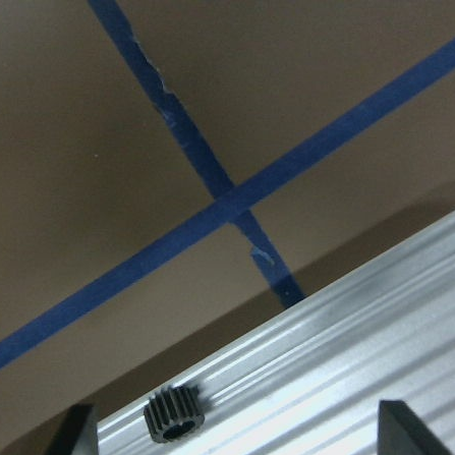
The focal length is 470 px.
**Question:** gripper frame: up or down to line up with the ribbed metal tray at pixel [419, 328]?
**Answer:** up

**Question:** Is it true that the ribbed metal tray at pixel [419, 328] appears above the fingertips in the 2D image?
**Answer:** yes

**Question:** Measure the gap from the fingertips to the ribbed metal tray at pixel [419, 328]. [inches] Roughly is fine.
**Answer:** 3

